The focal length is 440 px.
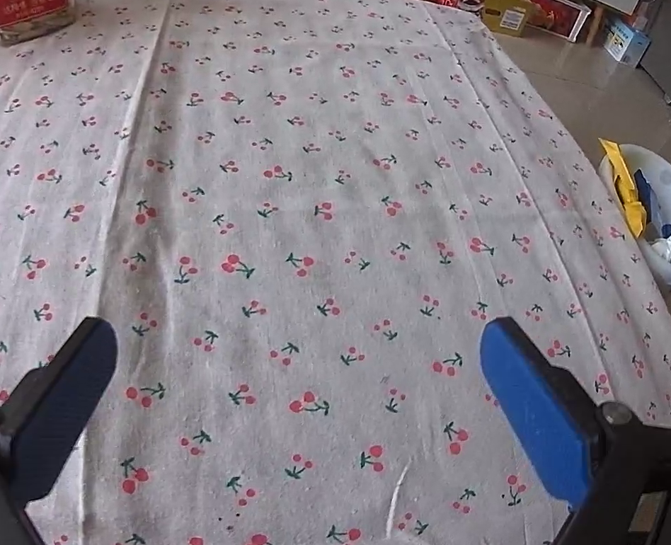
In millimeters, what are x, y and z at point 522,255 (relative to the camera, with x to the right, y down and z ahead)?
(131, -8, 286)

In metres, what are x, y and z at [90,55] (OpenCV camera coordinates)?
(-0.216, -0.185, 0.304)

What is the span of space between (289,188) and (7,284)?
0.187 metres

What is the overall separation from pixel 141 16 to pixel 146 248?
0.276 metres

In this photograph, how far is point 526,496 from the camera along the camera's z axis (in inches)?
7.80

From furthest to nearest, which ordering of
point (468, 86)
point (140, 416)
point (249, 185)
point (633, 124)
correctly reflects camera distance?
point (633, 124)
point (468, 86)
point (249, 185)
point (140, 416)

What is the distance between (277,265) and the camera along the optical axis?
0.811 ft

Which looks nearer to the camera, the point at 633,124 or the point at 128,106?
the point at 128,106

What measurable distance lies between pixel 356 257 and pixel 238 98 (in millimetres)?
162

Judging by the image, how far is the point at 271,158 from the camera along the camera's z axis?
28.9 centimetres

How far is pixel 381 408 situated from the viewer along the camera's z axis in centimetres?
21.6

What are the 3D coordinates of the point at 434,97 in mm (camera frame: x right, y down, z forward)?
(92, -153, 360)

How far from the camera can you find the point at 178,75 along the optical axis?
0.315 meters

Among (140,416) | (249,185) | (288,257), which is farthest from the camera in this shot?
(249,185)

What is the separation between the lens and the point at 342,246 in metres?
0.263

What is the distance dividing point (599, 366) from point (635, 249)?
0.463 ft

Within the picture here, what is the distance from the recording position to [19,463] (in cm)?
5.8

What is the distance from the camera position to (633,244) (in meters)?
0.325

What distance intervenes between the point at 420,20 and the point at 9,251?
46.8 cm

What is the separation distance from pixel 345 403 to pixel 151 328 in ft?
0.347

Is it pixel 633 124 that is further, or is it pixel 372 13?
pixel 633 124

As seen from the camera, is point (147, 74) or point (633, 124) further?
point (633, 124)

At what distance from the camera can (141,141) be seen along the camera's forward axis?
0.268 m
